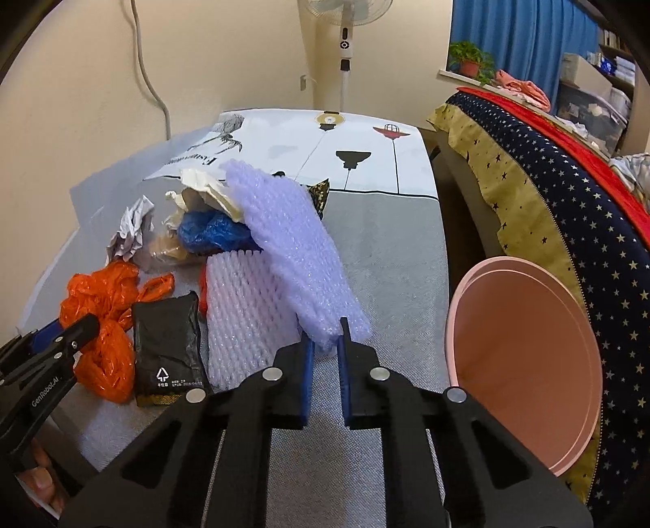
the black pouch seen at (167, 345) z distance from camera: 5.8in.
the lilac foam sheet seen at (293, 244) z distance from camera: 5.2in.
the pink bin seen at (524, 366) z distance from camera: 10.3in.
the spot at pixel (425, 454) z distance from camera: 1.7in.
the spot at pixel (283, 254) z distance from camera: 4.9in.
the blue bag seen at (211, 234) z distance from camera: 6.2in.
